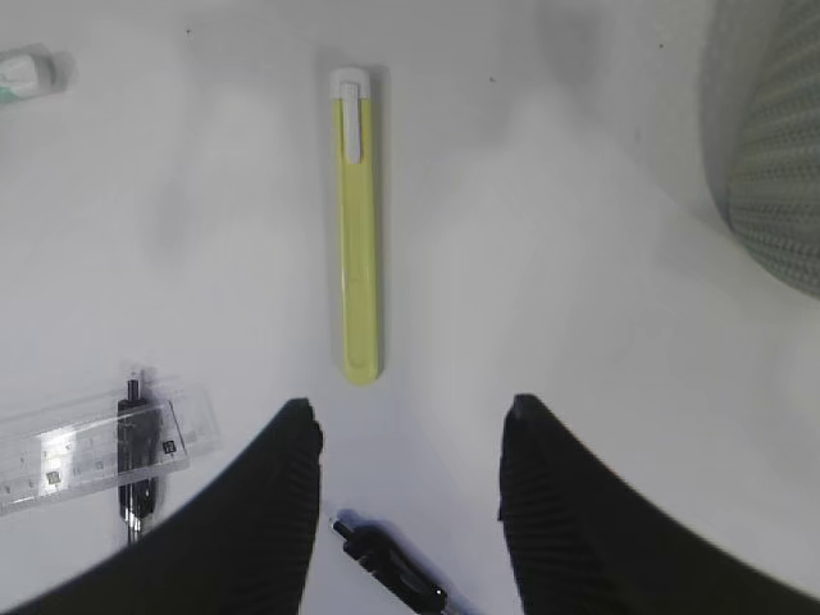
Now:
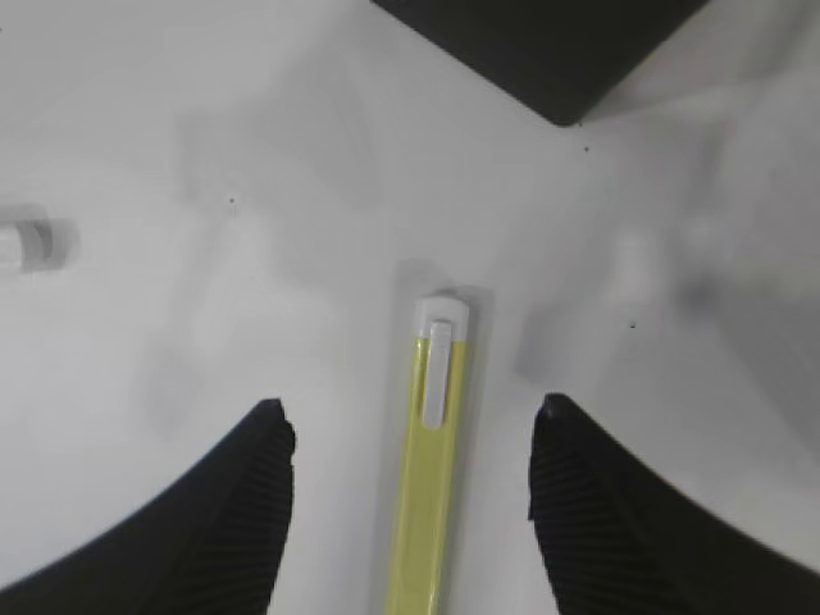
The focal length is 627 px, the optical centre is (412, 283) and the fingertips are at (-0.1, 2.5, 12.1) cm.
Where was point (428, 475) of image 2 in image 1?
[357, 199]
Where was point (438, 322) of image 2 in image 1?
[347, 83]
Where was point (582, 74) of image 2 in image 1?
out of view
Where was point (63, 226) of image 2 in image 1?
[62, 57]
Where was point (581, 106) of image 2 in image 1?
out of view
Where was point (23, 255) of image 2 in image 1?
[37, 77]
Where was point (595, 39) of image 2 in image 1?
out of view
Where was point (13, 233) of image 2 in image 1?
[28, 60]
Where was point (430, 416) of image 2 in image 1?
[351, 153]
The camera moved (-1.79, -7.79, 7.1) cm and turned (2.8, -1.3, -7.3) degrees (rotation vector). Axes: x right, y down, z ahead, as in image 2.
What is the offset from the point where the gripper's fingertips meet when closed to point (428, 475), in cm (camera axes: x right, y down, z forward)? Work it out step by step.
Same point in image 1: (357, 199)
Lens distortion: small
With the camera's turn undone = (357, 199) rotated by (-2.8, 1.3, 7.3) degrees = (381, 225)
Disparity in y = 225 − 475 = -250 px
Pixels from centre = 225 − 283 = -58 px
Depth = (focal length × move down − pixels from centre × move ahead) ÷ disparity = (627 × (-7.79) − (-58) × 7.1) ÷ (-250) = (-4884.33 − (-411.8)) ÷ (-250) = -4472.53 ÷ (-250) = 17.9 cm
Right of the camera = (x − centre x) × depth ÷ focal length = (428 − 412) × 17.9 ÷ 627 = 0.5 cm
Down from the camera = (y − centre y) × depth ÷ focal length = (475 − 283) × 17.9 ÷ 627 = 5.5 cm
From the fingertips = (right, down, depth) − fingertips = (0.5, 5.5, 17.9) − (-0.1, 2.5, 12.1) = (0.6, 3.0, 5.8) cm
Would closing now pinch that exact spot? no
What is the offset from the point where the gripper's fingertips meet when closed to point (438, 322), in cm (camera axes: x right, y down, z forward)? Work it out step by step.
Same point in image 1: (347, 83)
Lens distortion: small
With the camera's turn undone = (347, 83) rotated by (-2.8, 1.3, 7.3) degrees = (386, 111)
Disparity in y = 111 − 322 = -211 px
Pixels from centre = 111 − 283 = -172 px
Depth = (focal length × move down − pixels from centre × move ahead) ÷ disparity = (627 × (-7.79) − (-172) × 7.1) ÷ (-211) = (-4884.33 − (-1221.2)) ÷ (-211) = -3663.13 ÷ (-211) = 17.4 cm
Right of the camera = (x − centre x) × depth ÷ focal length = (438 − 412) × 17.4 ÷ 627 = 0.7 cm
Down from the camera = (y − centre y) × depth ÷ focal length = (322 − 283) × 17.4 ÷ 627 = 1.1 cm
From the fingertips = (right, down, depth) − fingertips = (0.7, 1.1, 17.4) − (-0.1, 2.5, 12.1) = (0.8, -1.4, 5.3) cm
Would closing now pinch that exact spot? no
